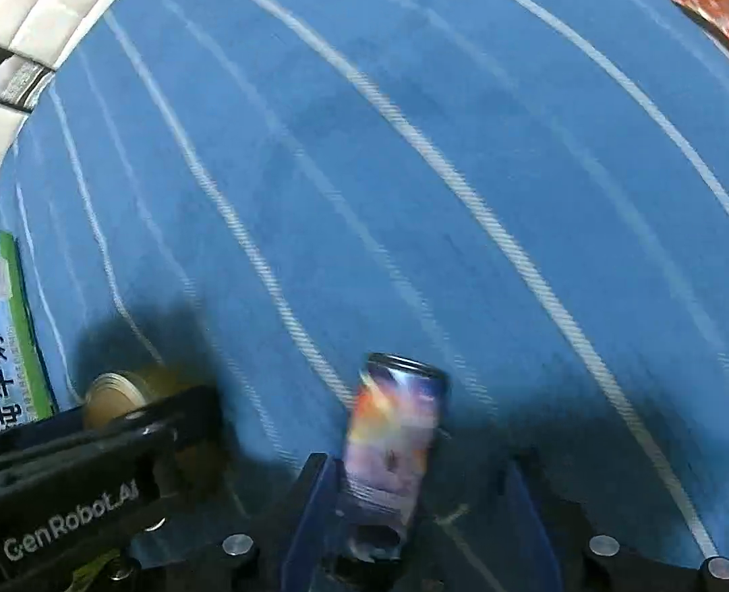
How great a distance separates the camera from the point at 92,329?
0.170m

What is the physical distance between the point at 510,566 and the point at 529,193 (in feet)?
0.370

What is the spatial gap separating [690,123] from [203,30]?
0.205 meters

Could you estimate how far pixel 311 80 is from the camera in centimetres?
13.6

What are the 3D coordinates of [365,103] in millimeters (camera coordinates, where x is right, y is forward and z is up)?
(-1, 128, 64)

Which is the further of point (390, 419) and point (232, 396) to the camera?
point (232, 396)

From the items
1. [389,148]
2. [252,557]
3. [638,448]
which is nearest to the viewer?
[252,557]

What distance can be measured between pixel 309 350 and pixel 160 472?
0.061 m

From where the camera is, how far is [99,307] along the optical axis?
0.169m

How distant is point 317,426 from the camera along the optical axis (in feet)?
0.415

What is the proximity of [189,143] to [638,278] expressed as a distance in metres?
0.169

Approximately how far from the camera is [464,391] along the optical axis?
0.367 ft

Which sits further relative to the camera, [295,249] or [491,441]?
[295,249]

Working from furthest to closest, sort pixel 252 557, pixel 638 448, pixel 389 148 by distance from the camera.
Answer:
pixel 389 148 > pixel 638 448 > pixel 252 557

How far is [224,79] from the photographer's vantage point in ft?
0.498

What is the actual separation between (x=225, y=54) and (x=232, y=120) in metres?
0.040

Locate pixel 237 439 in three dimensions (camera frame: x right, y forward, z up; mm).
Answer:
(-46, 137, -49)

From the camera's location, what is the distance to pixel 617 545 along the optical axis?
0.061m

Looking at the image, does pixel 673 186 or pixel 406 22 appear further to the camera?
pixel 406 22

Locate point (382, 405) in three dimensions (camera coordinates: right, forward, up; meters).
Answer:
(0.005, 0.113, -0.030)

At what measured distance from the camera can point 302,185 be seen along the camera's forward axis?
134 millimetres

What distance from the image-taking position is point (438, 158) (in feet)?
0.390

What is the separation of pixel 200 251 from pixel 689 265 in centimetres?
16.2
